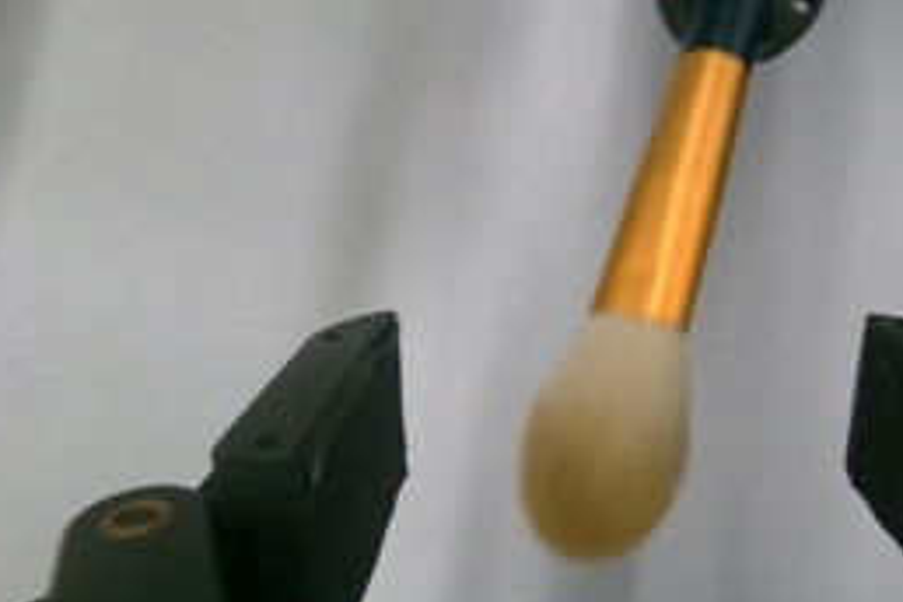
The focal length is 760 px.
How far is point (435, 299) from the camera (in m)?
0.21
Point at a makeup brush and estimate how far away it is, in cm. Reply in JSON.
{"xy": [607, 421], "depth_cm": 10.8}
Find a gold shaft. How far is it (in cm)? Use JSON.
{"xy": [659, 250], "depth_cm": 11.5}
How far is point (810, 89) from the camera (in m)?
0.24
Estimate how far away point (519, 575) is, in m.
0.21
